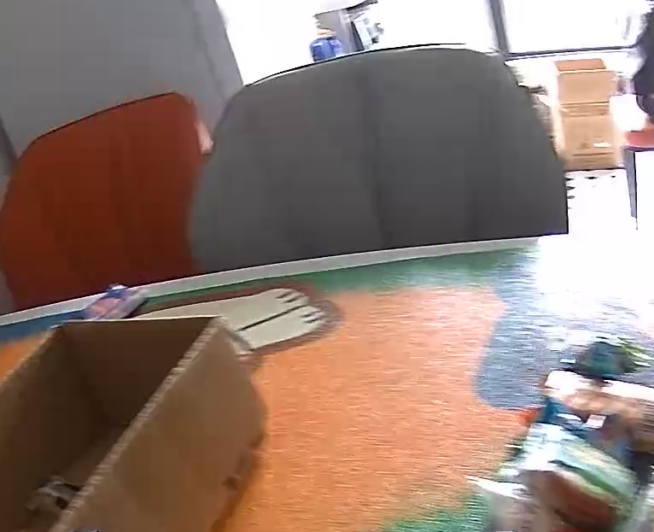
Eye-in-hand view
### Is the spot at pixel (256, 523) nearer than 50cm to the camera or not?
yes

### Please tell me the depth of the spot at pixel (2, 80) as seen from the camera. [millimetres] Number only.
1096

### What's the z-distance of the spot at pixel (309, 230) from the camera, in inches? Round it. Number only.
32

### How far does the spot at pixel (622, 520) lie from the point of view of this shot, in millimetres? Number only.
262

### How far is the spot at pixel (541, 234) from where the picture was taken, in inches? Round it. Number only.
27

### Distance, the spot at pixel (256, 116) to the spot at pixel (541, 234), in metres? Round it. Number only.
0.38

